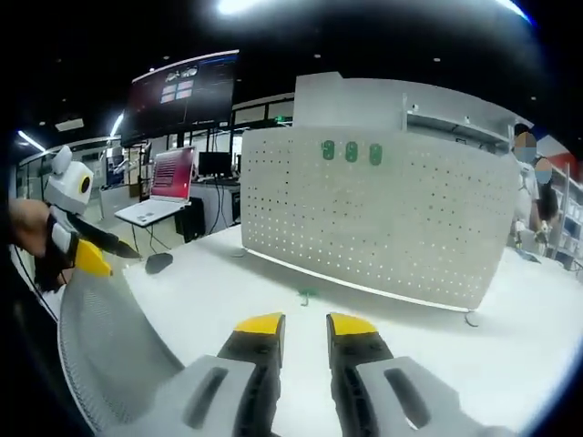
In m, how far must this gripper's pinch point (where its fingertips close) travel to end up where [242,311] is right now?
0.28

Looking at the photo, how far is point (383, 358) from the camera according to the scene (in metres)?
0.06

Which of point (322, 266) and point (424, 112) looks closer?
point (322, 266)

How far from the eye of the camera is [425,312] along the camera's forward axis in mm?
342

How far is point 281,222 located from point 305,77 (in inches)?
127.53

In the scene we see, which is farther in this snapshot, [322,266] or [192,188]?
[192,188]

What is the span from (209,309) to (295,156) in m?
0.39

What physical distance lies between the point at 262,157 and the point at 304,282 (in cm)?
34.2

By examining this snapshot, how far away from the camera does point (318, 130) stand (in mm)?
396

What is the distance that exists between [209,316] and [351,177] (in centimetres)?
40.8

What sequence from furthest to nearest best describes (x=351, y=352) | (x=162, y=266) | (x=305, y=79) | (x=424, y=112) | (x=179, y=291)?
(x=305, y=79)
(x=424, y=112)
(x=162, y=266)
(x=179, y=291)
(x=351, y=352)

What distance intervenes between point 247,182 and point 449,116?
116.76 inches

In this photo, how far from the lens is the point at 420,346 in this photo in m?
0.25

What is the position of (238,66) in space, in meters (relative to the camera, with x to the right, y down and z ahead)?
(-0.256, -0.622, 0.538)

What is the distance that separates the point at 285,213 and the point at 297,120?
2888mm

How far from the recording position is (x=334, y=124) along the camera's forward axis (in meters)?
2.64

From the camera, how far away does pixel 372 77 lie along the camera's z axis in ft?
7.32

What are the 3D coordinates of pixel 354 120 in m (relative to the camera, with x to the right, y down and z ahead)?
(0.769, -1.530, 2.506)

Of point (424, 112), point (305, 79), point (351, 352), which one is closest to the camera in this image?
point (351, 352)

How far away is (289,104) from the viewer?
345.8 cm

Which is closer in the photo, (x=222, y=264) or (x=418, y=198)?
(x=418, y=198)

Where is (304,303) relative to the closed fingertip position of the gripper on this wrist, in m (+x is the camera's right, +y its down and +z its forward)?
(-0.008, 0.117, 0.260)

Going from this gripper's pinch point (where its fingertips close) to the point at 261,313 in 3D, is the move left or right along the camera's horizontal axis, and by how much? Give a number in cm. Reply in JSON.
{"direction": "left", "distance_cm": 9.3}

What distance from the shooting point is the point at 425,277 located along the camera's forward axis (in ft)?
1.17

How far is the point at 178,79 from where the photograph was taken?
0.51 m

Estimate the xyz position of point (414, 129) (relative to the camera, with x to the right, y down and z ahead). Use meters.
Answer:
(1.491, -1.260, 2.057)

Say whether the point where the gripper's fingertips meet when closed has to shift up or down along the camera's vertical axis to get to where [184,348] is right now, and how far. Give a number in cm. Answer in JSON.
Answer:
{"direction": "down", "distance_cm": 15.5}
